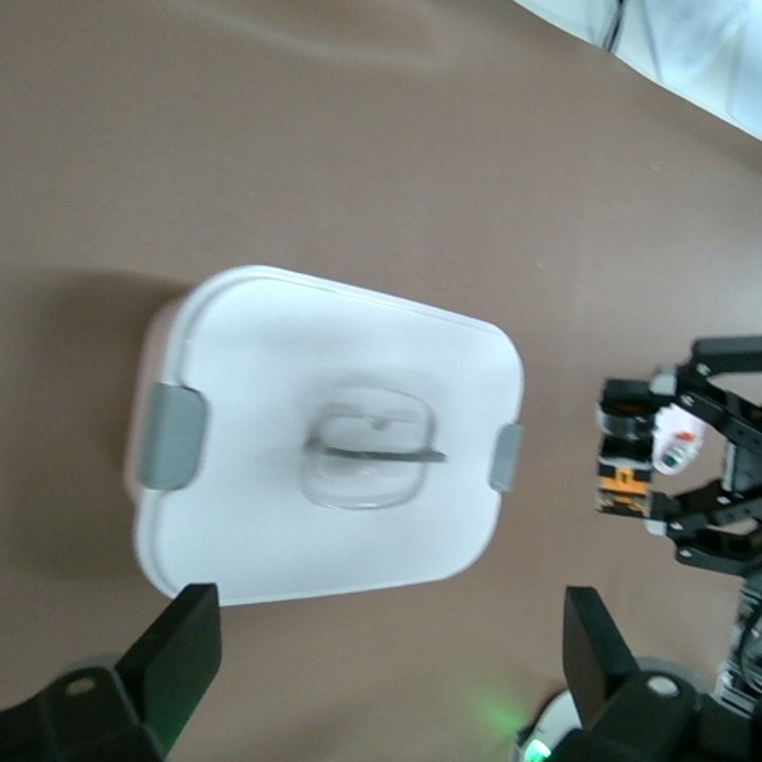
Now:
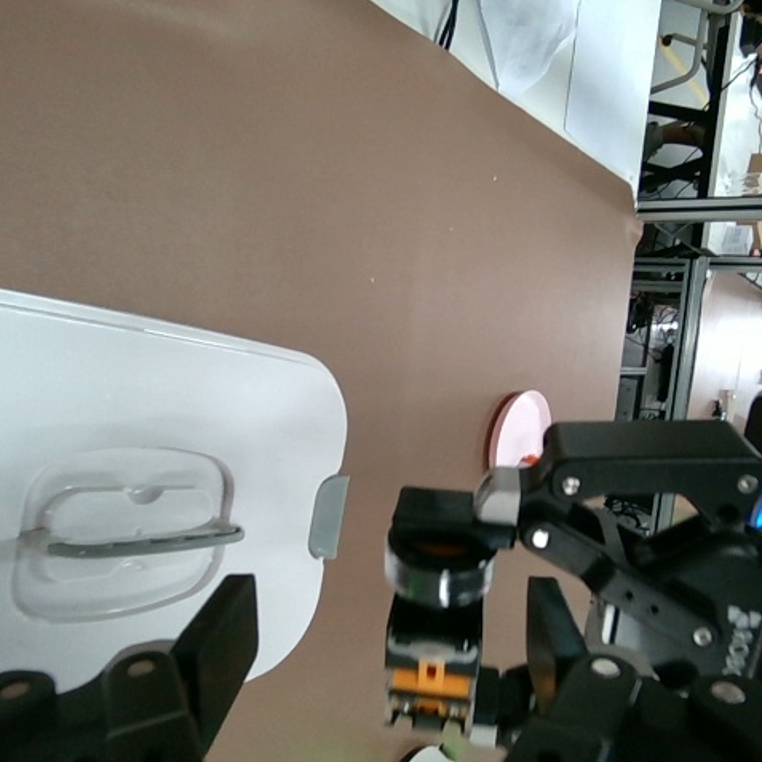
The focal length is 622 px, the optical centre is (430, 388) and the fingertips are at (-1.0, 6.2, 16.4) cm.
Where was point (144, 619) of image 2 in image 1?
[373, 515]
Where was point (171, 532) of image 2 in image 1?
[395, 451]
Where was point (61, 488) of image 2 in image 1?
[328, 412]
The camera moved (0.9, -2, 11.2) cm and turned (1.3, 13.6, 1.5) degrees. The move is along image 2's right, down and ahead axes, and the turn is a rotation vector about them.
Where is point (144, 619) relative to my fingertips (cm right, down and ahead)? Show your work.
In image 1: (373, 515)
Lens distortion: small
Corrected for the turn = (373, 515) rotated by (-1.3, -13.6, -1.5) degrees = (221, 540)
Parallax in y = 540 − 619 = -79 px
Pixels from centre = 540 − 388 = 152 px
Depth = (focal length × move down − pixels from centre × move ahead) ÷ parallax = (622 × (-2) − 152 × 11.2) ÷ (-79) = (-1244 − 1702.4) ÷ (-79) = -2946.4 ÷ (-79) = 37.3 cm
Right of the camera ≈ -17.3 cm
Down from the camera ≈ 13.9 cm
From the fingertips = (right, down, depth) − fingertips = (-17.3, 13.9, 37.3) − (-1.0, 6.2, 16.4) = (-16.3, 7.7, 20.9) cm
Between the fingers? no
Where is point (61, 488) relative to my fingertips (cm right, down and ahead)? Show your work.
In image 1: (328, 412)
Lens distortion: small
Corrected for the turn = (328, 412) rotated by (-1.3, -13.6, -1.5) degrees = (168, 433)
Parallax in x = 168 − 61 = 107 px
Pixels from centre = 168 − 430 = -262 px
Depth = (focal length × move right − pixels from centre × move ahead) ÷ parallax = (622 × 0.9 − (-262) × 11.2) ÷ 107 = (559.8 − (-2934.4)) ÷ 107 = 3494.2 ÷ 107 = 32.7 cm
Right of the camera ≈ -19.6 cm
Down from the camera ≈ 5.3 cm
From the fingertips = (right, down, depth) − fingertips = (-19.6, 5.3, 32.7) − (-1.0, 6.2, 16.4) = (-18.6, -0.9, 16.3) cm
Between the fingers? no
